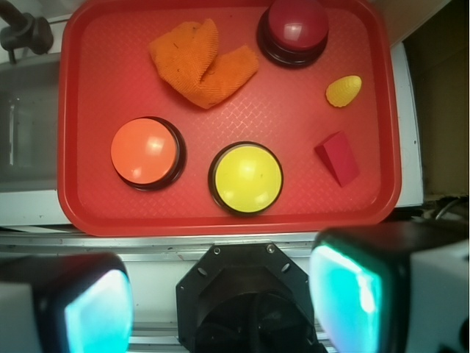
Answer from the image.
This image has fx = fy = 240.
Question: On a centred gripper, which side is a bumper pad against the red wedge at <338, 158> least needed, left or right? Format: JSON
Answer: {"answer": "left"}

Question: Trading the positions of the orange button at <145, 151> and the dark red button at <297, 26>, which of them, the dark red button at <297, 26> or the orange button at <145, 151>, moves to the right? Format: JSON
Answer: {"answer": "the orange button"}

